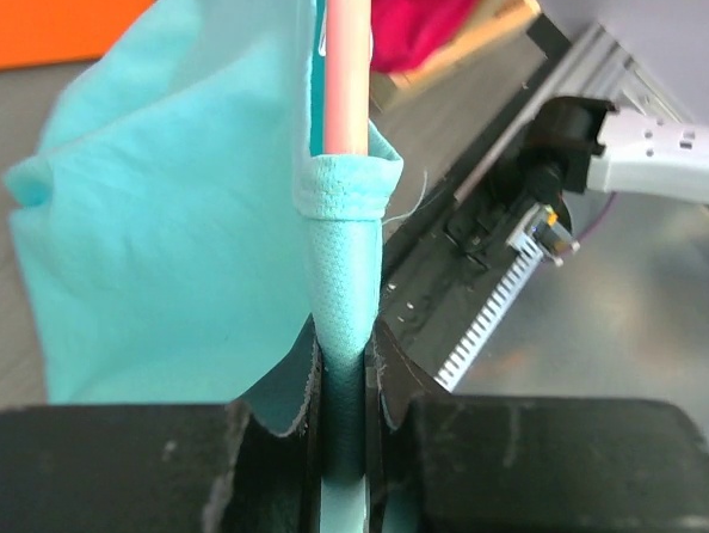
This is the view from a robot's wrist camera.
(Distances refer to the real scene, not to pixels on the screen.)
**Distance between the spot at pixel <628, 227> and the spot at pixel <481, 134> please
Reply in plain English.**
They're about 23.7cm apart.

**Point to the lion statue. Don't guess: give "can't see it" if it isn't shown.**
can't see it

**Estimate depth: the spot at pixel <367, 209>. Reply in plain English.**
Maybe 10.8cm.

